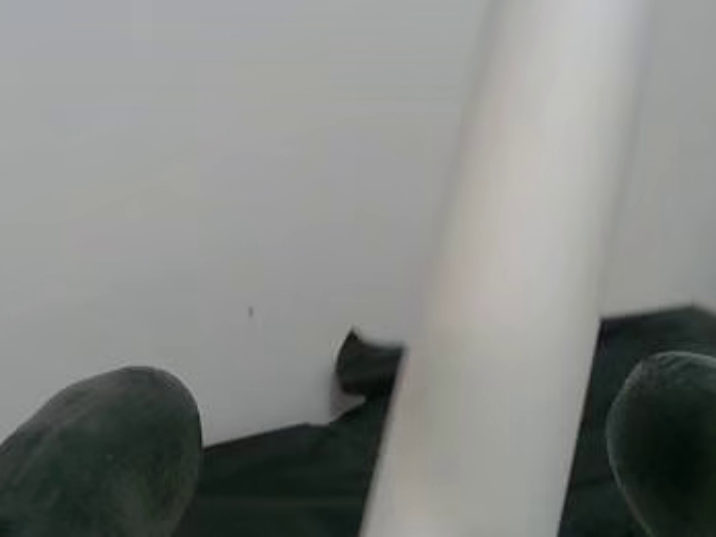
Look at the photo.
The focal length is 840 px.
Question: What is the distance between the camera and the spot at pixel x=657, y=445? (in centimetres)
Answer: 9.4 centimetres.

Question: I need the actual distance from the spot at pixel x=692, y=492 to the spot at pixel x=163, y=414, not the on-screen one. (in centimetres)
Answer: 5.7 centimetres.

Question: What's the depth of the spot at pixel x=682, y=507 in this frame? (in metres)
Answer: 0.085 metres.

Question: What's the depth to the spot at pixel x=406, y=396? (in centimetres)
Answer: 12.2 centimetres.

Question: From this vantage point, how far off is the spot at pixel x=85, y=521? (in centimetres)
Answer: 6.6 centimetres.

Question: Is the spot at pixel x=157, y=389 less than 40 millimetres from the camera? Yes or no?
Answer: No.

